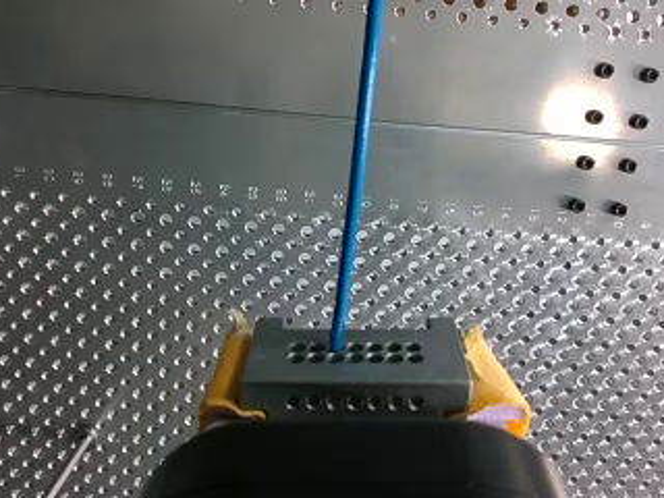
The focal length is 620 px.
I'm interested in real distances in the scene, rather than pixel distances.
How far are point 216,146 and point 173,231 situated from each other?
0.227ft

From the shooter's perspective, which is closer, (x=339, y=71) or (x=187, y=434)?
(x=339, y=71)

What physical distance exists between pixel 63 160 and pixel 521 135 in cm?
31.4

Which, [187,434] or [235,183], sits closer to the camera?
[235,183]

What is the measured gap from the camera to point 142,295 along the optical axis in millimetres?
465

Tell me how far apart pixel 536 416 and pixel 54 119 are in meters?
0.414

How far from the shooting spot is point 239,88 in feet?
1.376

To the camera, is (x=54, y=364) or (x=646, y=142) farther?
(x=54, y=364)

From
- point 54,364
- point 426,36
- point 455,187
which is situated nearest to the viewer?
point 426,36

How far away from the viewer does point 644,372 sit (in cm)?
47.5

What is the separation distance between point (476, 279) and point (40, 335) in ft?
1.072

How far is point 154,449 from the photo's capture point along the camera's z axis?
0.502 metres

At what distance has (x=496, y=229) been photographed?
1.459 ft

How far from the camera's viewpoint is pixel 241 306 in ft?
1.521

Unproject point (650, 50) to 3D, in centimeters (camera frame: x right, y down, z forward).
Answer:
(20.8, -12.9, 40.9)

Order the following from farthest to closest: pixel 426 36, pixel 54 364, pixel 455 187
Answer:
1. pixel 54 364
2. pixel 455 187
3. pixel 426 36

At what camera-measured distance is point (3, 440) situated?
19.64 inches

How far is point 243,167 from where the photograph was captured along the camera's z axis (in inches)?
17.09

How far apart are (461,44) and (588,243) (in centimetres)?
16.7

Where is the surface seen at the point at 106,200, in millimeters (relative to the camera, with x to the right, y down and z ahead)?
(-157, -34, 442)

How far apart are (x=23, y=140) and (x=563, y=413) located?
44.5cm

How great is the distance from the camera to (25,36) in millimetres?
412

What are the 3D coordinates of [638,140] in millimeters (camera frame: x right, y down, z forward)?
(208, -74, 426)
